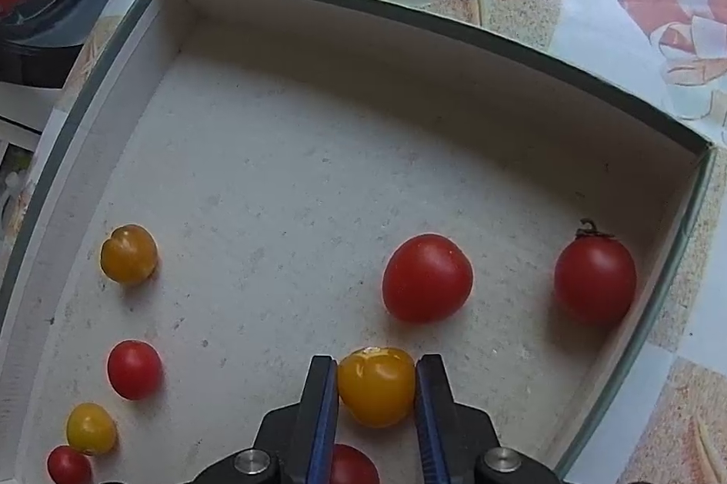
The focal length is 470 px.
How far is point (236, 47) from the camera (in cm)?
17.6
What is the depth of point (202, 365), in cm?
15.5
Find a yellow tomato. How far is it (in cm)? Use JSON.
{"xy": [378, 386], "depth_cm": 11.3}
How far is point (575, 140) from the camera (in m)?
0.119
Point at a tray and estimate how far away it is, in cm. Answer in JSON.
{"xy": [355, 36], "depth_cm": 13.7}
